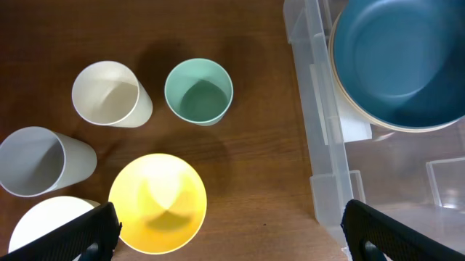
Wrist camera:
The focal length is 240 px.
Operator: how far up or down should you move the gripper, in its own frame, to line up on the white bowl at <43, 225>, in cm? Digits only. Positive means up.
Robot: -16.7
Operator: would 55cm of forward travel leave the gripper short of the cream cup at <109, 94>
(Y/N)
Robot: N
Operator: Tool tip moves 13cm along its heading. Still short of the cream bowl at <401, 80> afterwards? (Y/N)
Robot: Y
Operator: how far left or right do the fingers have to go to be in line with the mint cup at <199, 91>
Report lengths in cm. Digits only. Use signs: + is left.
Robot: 5.0
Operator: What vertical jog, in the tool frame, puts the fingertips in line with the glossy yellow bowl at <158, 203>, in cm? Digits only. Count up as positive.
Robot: -16.4
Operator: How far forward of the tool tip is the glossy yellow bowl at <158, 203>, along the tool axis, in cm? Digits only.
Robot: 18.0
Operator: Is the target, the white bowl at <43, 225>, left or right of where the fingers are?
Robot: left
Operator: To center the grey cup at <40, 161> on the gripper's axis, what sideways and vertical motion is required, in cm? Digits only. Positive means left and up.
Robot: [25.4, -9.9]
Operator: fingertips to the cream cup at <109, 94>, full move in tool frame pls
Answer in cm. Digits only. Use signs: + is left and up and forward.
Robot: [17.1, -2.5, 24.3]
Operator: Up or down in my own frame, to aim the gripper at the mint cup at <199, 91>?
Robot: down
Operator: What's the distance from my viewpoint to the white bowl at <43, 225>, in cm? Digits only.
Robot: 29.8
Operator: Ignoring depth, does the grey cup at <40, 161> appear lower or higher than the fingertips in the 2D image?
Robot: higher
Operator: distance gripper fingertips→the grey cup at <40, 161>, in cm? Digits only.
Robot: 33.0
